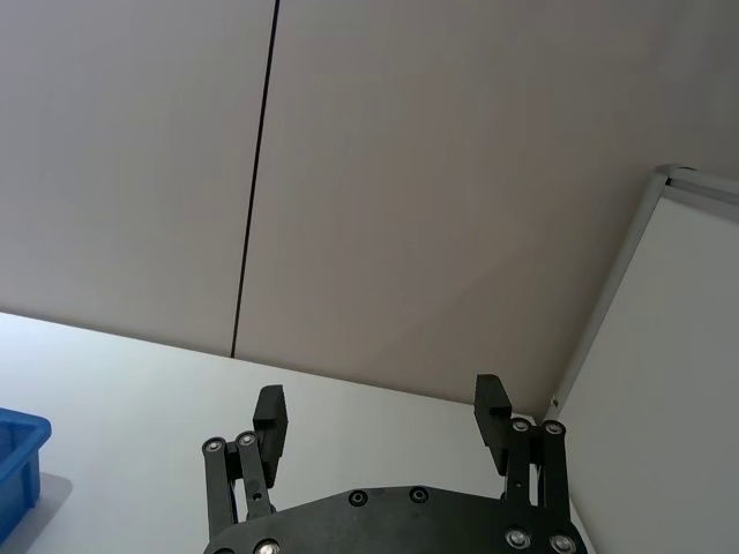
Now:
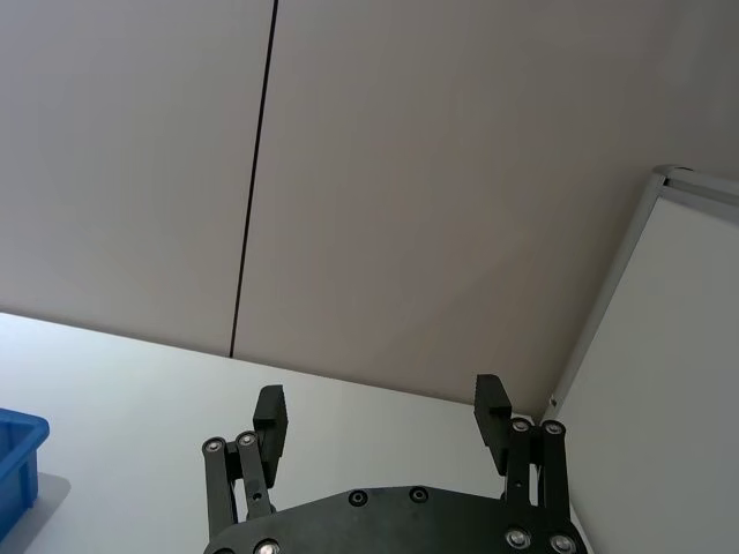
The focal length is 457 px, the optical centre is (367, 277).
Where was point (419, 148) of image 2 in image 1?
[420, 148]
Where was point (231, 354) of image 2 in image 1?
[232, 354]
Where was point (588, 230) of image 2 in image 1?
[589, 230]
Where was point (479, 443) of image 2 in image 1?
[479, 443]
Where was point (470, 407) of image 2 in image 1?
[470, 407]
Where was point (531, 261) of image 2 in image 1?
[532, 261]
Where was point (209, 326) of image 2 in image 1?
[210, 326]
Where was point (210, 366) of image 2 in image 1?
[211, 366]
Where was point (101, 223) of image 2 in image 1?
[102, 223]
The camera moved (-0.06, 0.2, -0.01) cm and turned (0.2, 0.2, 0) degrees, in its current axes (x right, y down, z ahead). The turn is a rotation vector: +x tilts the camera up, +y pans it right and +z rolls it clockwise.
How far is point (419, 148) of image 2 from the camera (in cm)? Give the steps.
Match in image 1: (420, 148)
Lens distortion: small
Corrected for the turn = (420, 148) rotated by (-0.2, -0.2, 0) degrees = (418, 150)
Parallax in y = 150 - 148 = 2 px, too small to triangulate
Estimated depth ≈ 49.9 cm
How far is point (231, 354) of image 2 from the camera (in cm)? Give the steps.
Match in image 1: (232, 354)
Lens distortion: small
Corrected for the turn = (232, 354) rotated by (-0.2, -0.2, 0) degrees = (230, 356)
Parallax in y = 356 - 354 = 2 px, too small to triangulate
Estimated depth ≈ 61.5 cm
